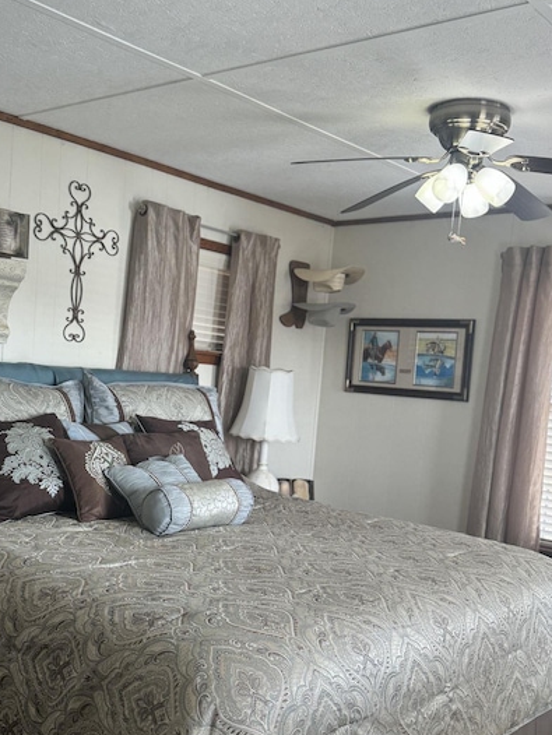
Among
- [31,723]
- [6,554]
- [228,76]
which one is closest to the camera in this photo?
[31,723]

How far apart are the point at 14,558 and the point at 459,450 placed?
3249 millimetres

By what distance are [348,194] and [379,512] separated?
196 cm

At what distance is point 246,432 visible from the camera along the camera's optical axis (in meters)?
4.97

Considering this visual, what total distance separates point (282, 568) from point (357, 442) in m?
3.05

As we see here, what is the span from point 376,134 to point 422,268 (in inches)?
69.0

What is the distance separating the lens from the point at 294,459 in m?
5.74

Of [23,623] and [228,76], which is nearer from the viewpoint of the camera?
[23,623]

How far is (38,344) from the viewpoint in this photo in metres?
4.08

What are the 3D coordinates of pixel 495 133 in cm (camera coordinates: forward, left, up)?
(340, -83, 88)

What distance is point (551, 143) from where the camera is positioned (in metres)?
3.70

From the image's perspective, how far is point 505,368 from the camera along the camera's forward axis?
16.1ft

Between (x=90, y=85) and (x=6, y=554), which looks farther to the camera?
(x=90, y=85)

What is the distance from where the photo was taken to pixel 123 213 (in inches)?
175

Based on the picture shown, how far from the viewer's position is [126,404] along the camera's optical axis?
12.8 ft

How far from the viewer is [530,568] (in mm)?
3016

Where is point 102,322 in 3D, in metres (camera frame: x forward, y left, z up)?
(4.37, 0.87, 0.22)

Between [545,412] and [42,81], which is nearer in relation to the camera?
[42,81]

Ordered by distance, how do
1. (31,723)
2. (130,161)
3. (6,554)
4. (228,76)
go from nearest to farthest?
1. (31,723)
2. (6,554)
3. (228,76)
4. (130,161)

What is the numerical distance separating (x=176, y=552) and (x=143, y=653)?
2.58ft

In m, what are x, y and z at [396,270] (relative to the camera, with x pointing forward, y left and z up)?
(5.53, -0.74, 0.60)

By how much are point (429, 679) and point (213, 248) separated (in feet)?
10.4

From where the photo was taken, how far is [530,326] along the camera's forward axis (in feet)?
15.9
